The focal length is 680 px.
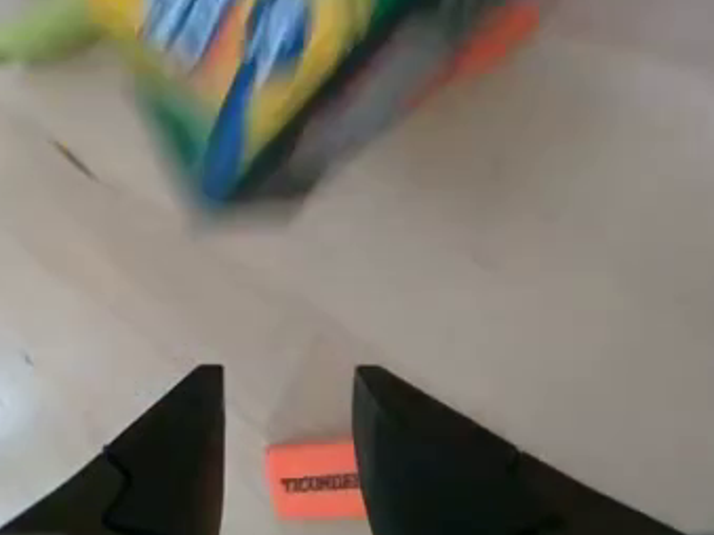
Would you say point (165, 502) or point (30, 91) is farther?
point (30, 91)

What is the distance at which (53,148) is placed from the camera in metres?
0.260

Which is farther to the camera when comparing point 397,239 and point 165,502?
point 397,239

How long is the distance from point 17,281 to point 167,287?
87 mm

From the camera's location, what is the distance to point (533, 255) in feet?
0.597

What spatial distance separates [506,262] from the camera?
0.606 ft

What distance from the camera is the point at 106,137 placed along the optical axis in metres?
0.247

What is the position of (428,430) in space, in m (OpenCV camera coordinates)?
(0.008, 0.019, 0.084)

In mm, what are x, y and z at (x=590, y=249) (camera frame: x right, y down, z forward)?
(55, -4, 176)

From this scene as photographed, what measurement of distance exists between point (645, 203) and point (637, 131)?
0.054 feet

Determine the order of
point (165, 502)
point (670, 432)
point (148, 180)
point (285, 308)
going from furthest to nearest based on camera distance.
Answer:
point (148, 180) > point (285, 308) > point (670, 432) > point (165, 502)

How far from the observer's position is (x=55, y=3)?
23.8 cm

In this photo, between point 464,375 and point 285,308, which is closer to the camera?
point 464,375

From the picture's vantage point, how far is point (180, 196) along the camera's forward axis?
232 mm

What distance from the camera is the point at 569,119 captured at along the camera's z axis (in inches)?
6.97

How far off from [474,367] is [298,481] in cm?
6.2

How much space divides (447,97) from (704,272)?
7.4 centimetres

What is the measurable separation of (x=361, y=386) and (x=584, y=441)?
95mm

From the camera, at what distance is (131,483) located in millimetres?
63

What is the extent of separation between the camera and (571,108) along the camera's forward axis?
17.7 centimetres

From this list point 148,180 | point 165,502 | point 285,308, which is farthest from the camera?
point 148,180

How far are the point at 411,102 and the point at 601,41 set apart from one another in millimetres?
46

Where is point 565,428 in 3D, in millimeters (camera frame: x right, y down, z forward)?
(50, 40, 180)
